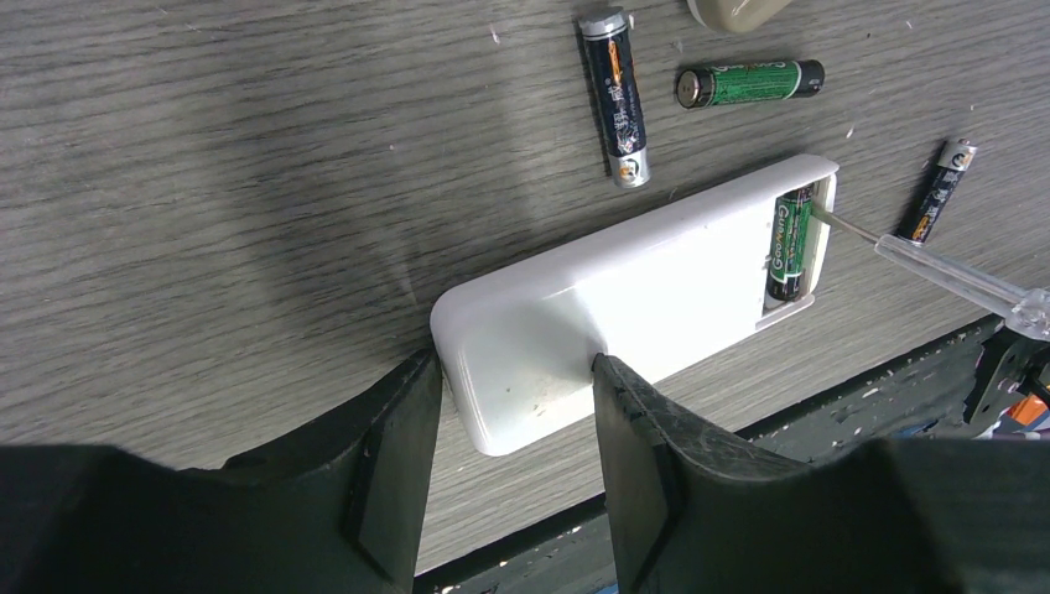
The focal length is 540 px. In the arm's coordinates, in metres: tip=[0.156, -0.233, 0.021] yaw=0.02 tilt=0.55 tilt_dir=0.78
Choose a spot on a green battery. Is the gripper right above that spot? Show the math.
Green battery: pixel (796, 201)
Where the gripper would land: (513, 364)
Gap right in the picture ≈ 0.094 m
Gap up in the picture ≈ 0.036 m
Picture right, in the arm's axes = (cos(yaw), sin(yaw)) = (cos(0.02), sin(0.02)) = (1.000, 0.020)
Picture up, in the arm's axes = (-sin(yaw), cos(yaw)) = (-0.020, 1.000)
Move = gap right * picture right + gap up * picture up = 0.094 * (1.000, 0.020) + 0.036 * (-0.020, 1.000) = (0.093, 0.038) m
Target = tip + move = (0.156, -0.233) + (0.093, 0.038) = (0.249, -0.195) m
Distance to move = sqrt(0.093^2 + 0.038^2) = 0.100 m
Lined up (within 0.02 m)? 0.100 >= 0.02, so no
